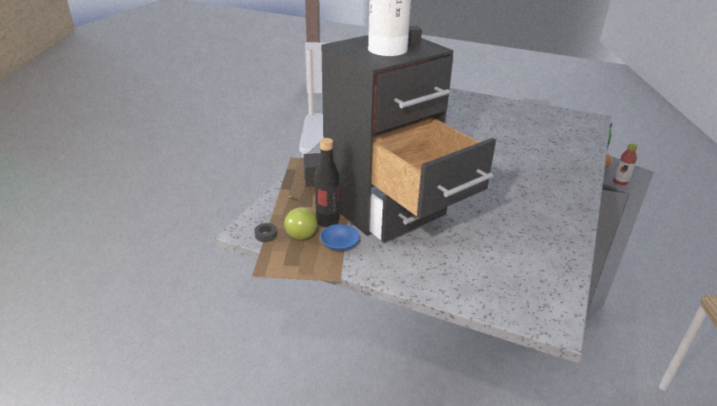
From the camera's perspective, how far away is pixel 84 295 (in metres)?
2.420

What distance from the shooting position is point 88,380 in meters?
2.049

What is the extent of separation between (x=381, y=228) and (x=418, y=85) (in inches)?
13.63

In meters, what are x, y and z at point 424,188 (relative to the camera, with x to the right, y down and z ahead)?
(0.137, -0.031, 1.120)

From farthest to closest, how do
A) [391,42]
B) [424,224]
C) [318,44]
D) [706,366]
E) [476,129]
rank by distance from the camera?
1. [318,44]
2. [706,366]
3. [476,129]
4. [424,224]
5. [391,42]

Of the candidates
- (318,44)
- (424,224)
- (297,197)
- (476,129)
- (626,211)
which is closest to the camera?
(424,224)

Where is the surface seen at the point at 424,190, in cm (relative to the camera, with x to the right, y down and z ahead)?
(13.6, -2.5, 112.3)

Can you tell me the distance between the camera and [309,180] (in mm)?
1524

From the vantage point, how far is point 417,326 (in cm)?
230.6

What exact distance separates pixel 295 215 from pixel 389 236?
23.2 centimetres

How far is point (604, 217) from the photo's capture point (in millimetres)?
1987

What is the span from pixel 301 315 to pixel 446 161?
55.77 inches

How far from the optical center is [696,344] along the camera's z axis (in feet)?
7.381

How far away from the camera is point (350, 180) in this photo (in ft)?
4.362

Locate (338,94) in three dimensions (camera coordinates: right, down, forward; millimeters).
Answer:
(-46, -250, 1247)

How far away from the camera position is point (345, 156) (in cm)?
131.3

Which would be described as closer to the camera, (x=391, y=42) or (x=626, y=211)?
(x=391, y=42)

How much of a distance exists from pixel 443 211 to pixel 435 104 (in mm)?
292

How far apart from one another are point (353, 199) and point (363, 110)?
253 millimetres

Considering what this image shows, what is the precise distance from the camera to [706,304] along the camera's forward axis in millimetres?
1798

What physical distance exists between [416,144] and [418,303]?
40.3 cm

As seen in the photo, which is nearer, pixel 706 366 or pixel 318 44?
pixel 706 366
